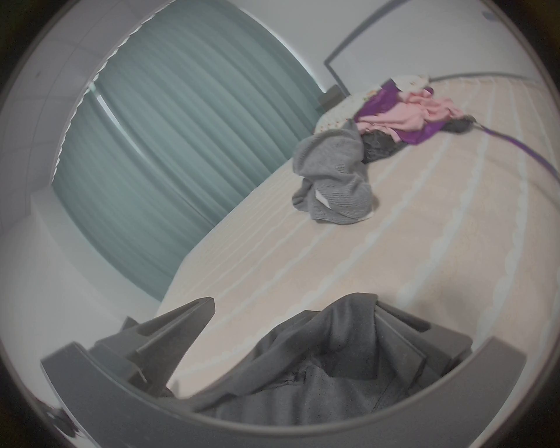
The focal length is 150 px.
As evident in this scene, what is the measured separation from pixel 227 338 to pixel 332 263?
0.212 m

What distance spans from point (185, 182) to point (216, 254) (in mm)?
1087

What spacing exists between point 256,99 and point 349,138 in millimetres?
1314

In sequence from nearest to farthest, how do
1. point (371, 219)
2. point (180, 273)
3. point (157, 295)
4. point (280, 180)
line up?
point (371, 219)
point (280, 180)
point (180, 273)
point (157, 295)

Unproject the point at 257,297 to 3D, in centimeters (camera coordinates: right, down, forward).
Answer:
(-3.6, 12.3, 24.1)

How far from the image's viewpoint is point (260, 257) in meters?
0.326

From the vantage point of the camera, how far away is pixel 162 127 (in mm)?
1023

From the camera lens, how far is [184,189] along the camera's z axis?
51.55 inches

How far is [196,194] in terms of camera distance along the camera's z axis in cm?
135.3

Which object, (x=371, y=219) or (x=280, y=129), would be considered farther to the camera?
(x=280, y=129)

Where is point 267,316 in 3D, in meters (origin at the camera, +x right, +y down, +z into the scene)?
(-0.018, 0.133, 0.197)

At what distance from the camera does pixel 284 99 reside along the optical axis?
1.159 m

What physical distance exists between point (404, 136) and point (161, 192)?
1788mm

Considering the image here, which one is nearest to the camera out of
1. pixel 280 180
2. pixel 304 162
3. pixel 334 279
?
pixel 334 279

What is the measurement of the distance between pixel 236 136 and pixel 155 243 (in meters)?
1.508

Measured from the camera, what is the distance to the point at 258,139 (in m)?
1.267

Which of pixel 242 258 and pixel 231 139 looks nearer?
pixel 242 258

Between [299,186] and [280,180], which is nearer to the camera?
[299,186]

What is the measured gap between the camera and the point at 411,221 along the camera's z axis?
0.479ft

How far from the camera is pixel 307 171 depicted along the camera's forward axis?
0.865 ft

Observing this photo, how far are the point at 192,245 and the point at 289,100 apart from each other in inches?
71.24

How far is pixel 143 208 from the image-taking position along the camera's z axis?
4.217 feet

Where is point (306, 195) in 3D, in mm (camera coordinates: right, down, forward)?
(63, -66, 342)
